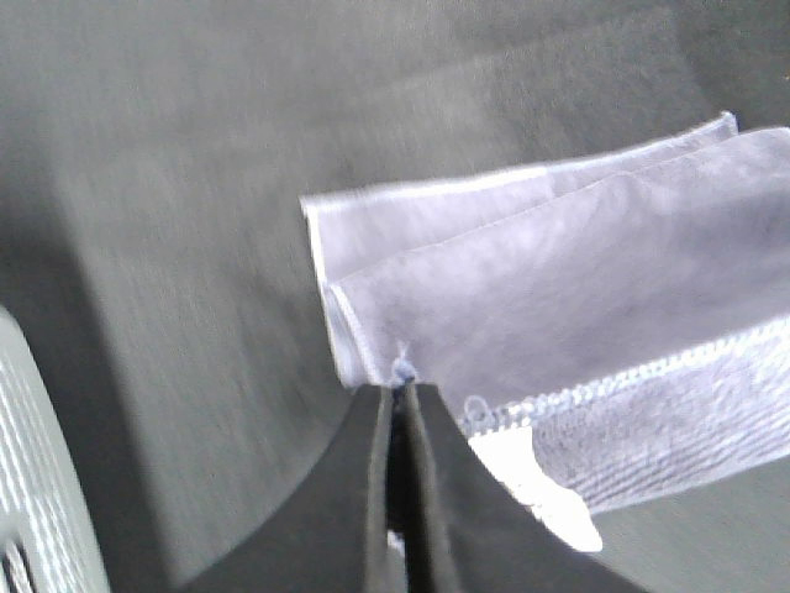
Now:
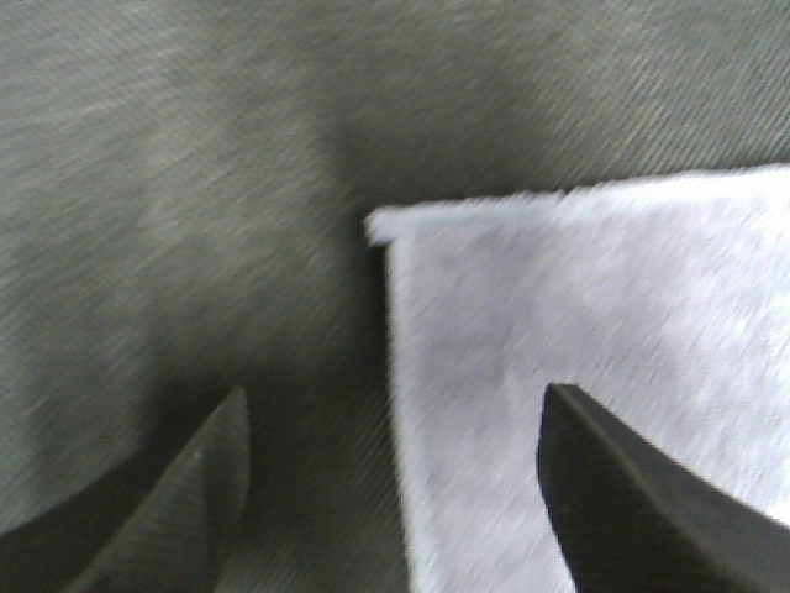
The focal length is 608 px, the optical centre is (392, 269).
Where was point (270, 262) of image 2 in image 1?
[297, 366]
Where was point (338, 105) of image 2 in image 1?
[311, 306]
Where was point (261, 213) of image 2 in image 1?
[290, 349]
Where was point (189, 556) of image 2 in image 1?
on the gripper
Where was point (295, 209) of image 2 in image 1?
[302, 346]
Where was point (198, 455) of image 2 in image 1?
on the gripper
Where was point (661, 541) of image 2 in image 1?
on the gripper
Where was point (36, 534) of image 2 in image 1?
on the gripper
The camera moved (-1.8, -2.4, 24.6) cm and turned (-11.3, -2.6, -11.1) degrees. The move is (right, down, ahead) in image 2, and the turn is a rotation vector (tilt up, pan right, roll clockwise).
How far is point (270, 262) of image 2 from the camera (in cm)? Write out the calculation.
In image 1: (297, 366)
Lens distortion: small
With the camera's turn undone = (297, 366) rotated by (11.3, 2.6, 11.1) degrees = (321, 229)
Shift in x = 321 - 270 = 51 px
Pixels from centre = 321 - 392 = -71 px
Depth = (focal length · move right - pixels from centre · move ahead) / shift = (608 · (-1.8) - (-71) · 24.6) / 51 = (-1094.4 - (-1746.6)) / 51 = 652.2 / 51 = 12.8 cm
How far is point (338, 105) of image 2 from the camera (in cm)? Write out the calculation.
In image 1: (311, 306)
Lens distortion: small
With the camera's turn undone = (311, 306) rotated by (11.3, 2.6, 11.1) degrees = (344, 173)
Shift in y = 173 - 105 = 68 px
Pixels from centre = 173 - 269 = -96 px
Depth = (focal length · move down - pixels from centre · move ahead) / shift = (608 · (-2.4) - (-96) · 24.6) / 68 = (-1459.2 - (-2361.6)) / 68 = 902.4 / 68 = 13.3 cm
